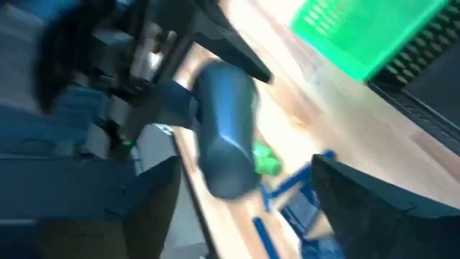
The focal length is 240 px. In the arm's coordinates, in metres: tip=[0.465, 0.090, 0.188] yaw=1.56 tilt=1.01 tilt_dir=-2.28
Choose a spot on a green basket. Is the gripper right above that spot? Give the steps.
Green basket: at (358, 31)
Spot straight below the gripper: (390, 174)
Gap right in the picture ≈ -0.010 m
Gap up in the picture ≈ 0.160 m
Picture right, in the arm's axes = (cos(yaw), sin(yaw)) = (cos(1.56), sin(1.56)) = (0.011, 1.000)
Picture up, in the arm's axes = (-sin(yaw), cos(yaw)) = (-1.000, 0.011)
Move = gap right · picture right + gap up · picture up = -0.010 · (0.011, 1.000) + 0.160 · (-1.000, 0.011) = (-0.160, -0.008) m
Target = tip + move = (0.465, 0.090) + (-0.160, -0.008) = (0.305, 0.082) m
Length of the move = √((-0.160)² + (-0.008)²) = 0.160 m
Lined up (within 0.02 m)? 0.160 ≥ 0.02, so no
